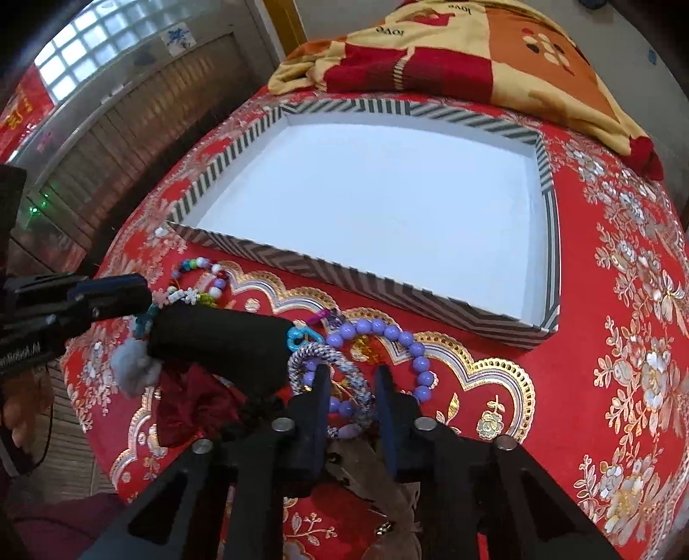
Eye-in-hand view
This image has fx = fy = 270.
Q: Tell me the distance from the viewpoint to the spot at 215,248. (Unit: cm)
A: It's about 21.8 cm away.
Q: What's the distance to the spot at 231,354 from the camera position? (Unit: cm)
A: Depth: 15.1 cm.
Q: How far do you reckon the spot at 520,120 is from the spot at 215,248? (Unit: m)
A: About 0.419 m.
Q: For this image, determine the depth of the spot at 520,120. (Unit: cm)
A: The spot at 520,120 sits about 24.2 cm away.
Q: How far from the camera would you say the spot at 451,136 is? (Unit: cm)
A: Estimated at 23.5 cm.
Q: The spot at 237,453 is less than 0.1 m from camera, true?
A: yes
